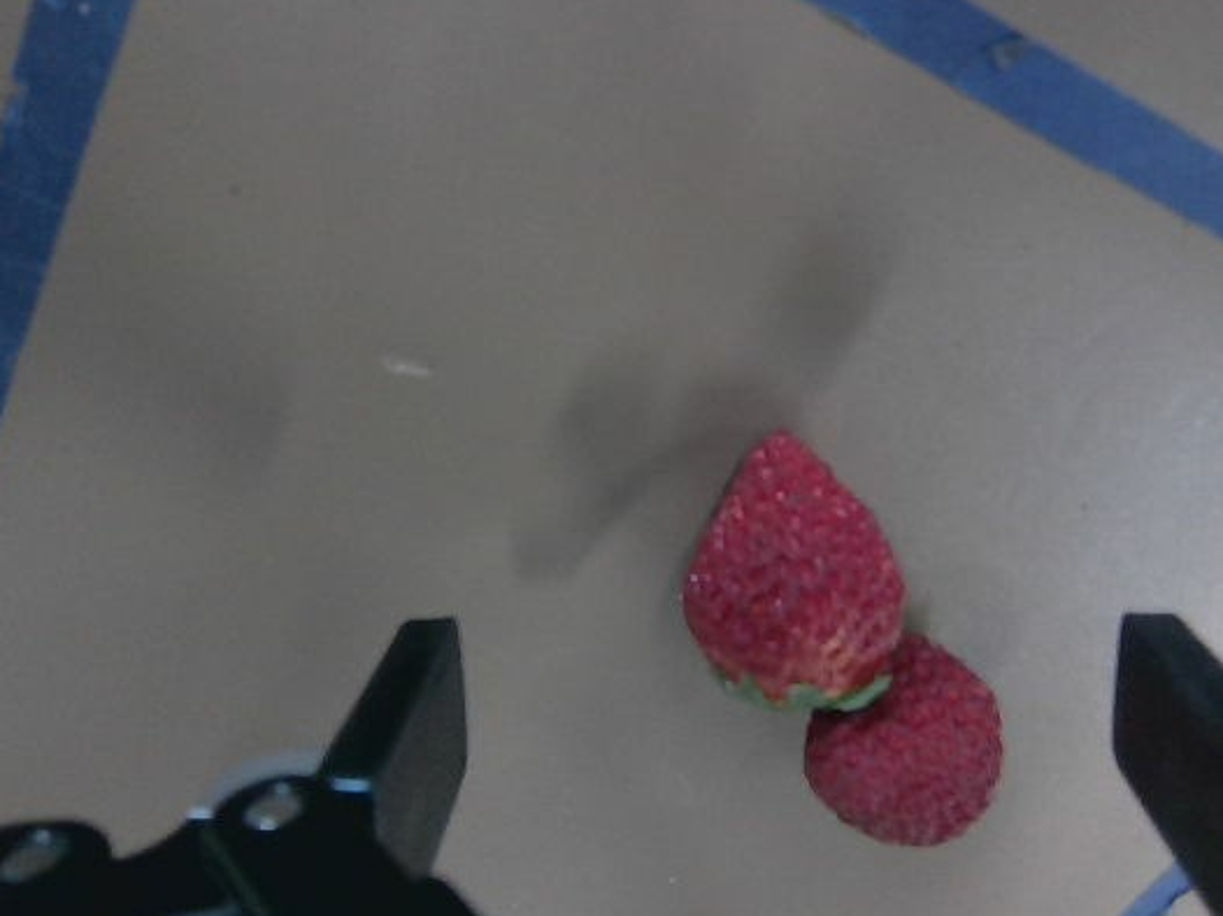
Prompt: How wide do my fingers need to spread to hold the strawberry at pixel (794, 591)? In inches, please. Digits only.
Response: 1.3

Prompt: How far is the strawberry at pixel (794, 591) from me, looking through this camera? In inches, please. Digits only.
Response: 5.8

